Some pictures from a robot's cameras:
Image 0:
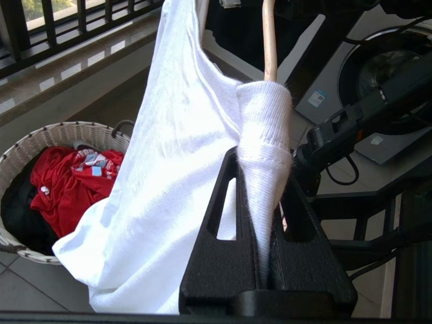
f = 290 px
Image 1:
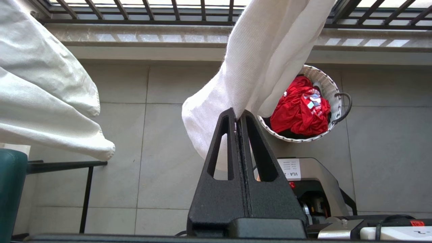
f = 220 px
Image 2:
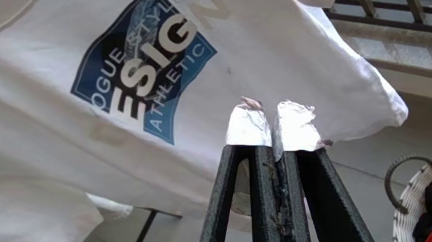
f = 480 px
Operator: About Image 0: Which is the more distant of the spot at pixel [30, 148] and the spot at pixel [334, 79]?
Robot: The spot at pixel [334, 79].
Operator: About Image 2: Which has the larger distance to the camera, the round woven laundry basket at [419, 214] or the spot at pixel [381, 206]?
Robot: The spot at pixel [381, 206].
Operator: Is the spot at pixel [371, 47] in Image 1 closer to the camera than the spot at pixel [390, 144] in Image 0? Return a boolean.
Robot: True
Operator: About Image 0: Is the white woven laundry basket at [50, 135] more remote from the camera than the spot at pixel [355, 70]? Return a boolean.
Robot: False
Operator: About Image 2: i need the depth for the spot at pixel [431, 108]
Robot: 1.34 m.
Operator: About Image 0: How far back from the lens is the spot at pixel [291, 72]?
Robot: 1.53 m.
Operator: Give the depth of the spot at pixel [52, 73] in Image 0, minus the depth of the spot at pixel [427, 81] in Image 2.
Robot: -0.24 m.
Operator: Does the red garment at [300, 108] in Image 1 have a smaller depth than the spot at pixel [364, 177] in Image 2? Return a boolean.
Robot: True
